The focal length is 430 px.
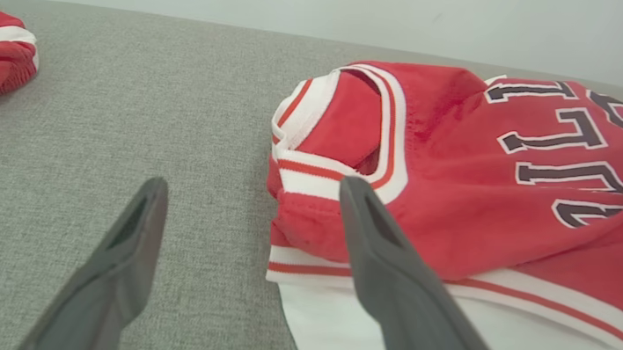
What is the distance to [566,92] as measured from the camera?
269 mm

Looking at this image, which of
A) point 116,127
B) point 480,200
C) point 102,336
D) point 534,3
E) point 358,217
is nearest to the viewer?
point 102,336

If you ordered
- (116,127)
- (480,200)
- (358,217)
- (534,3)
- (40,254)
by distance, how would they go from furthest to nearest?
(534,3) > (116,127) > (480,200) > (40,254) > (358,217)

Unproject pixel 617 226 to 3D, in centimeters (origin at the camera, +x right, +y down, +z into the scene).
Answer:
(13.9, 2.4, 21.2)

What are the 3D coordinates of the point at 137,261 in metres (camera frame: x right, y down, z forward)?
(-0.034, 0.017, 0.080)

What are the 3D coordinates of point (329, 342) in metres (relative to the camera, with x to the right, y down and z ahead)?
(0.007, 0.068, 0.176)

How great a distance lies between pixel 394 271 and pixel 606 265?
0.544ft

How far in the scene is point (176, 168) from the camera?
0.226 m

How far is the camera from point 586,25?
0.654m

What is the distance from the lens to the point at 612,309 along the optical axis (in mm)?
194

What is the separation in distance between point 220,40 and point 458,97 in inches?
8.32

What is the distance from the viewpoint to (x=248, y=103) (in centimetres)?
28.9

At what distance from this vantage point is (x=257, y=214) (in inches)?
8.47

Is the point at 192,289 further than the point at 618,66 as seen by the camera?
No

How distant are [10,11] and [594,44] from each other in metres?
0.759

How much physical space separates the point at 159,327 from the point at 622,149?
25.8cm

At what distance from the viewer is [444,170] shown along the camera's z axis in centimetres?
23.3

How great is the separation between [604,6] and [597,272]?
1.934ft

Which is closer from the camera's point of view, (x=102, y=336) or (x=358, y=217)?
(x=102, y=336)

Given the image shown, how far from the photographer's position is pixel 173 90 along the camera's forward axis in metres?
0.286

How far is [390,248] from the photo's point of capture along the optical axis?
8.9 cm

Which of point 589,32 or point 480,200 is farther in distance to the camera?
point 589,32

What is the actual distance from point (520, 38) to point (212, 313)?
0.642 metres
